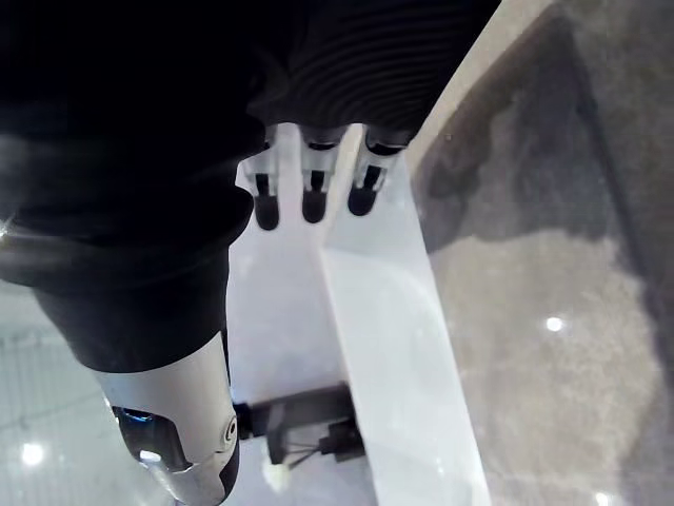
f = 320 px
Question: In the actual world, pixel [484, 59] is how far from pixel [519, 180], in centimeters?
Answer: The distance is about 4.4cm.

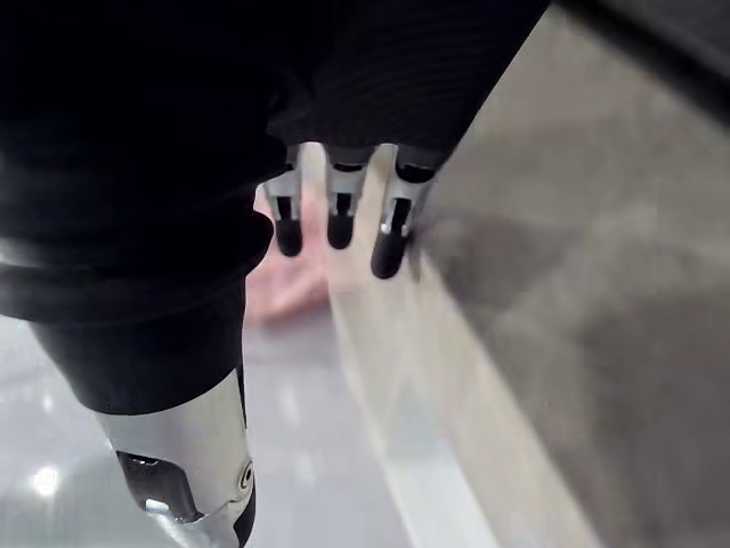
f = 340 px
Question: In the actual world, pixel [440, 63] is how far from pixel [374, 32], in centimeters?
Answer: The distance is about 1.9cm.

